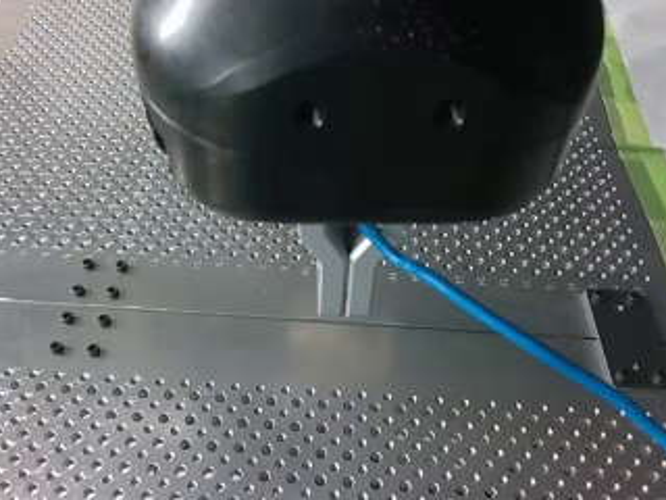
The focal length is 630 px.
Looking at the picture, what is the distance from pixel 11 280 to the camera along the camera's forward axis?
54.7 cm

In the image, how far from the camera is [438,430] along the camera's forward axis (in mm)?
477

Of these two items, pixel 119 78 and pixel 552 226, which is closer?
pixel 552 226

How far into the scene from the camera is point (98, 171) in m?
0.650

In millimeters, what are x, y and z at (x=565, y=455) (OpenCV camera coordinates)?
(170, 151, 472)

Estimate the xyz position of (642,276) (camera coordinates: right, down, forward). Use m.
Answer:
(0.282, 0.024, 0.597)

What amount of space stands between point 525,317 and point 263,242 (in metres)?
0.244

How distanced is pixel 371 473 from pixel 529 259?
0.265 meters

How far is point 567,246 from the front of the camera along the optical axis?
616 millimetres

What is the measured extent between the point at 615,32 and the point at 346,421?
0.707 meters

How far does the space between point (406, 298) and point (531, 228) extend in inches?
6.29

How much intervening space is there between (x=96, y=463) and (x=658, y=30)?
90.3cm

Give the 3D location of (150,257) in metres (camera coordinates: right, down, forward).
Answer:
(-0.168, 0.007, 0.575)

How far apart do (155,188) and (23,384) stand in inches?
9.35

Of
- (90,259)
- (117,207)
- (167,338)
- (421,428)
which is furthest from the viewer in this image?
(117,207)

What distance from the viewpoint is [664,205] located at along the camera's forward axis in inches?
26.14

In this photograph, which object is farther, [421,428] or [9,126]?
[9,126]

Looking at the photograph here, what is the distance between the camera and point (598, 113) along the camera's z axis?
765mm

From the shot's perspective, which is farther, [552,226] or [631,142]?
[631,142]

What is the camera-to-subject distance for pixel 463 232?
621mm

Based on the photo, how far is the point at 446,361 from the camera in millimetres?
520

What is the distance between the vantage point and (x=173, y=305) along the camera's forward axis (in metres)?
0.540

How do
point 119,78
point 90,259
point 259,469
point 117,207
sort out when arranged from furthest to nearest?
point 119,78 → point 117,207 → point 90,259 → point 259,469
